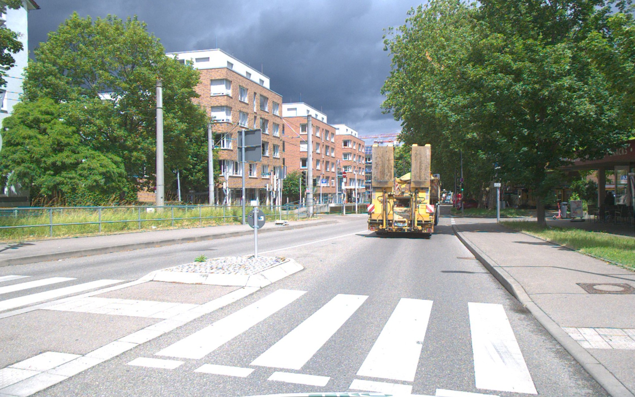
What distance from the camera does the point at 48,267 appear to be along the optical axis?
38.1 ft

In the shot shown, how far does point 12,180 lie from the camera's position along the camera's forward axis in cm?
3076

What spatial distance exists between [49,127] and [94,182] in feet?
15.0

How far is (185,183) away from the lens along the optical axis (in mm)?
54615

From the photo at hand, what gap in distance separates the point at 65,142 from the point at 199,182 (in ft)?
80.0

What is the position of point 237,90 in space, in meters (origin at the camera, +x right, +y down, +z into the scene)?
(-9.61, -11.32, 60.39)

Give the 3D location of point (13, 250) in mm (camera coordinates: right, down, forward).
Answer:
(-7881, 1336, 13619)

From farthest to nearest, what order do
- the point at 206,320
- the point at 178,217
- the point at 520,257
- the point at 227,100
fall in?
the point at 227,100, the point at 178,217, the point at 520,257, the point at 206,320

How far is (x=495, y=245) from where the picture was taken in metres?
15.9

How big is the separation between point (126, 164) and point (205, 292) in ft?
98.0

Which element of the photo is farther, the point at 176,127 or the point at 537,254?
the point at 176,127

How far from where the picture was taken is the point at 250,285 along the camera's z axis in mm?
9028

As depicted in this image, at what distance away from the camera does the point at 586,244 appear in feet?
48.0

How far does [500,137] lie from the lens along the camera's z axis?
76.4 feet

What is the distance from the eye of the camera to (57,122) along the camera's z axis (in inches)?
1312

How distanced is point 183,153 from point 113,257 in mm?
29497

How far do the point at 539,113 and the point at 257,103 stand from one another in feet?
156

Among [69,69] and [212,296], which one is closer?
[212,296]

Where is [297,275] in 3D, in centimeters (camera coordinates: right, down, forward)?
(-50, 151, 1066)

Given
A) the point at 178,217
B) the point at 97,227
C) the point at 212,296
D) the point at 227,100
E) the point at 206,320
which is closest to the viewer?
the point at 206,320

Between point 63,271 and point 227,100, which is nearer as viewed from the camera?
point 63,271

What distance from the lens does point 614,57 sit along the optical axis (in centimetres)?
1389

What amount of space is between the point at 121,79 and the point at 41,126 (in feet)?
19.3
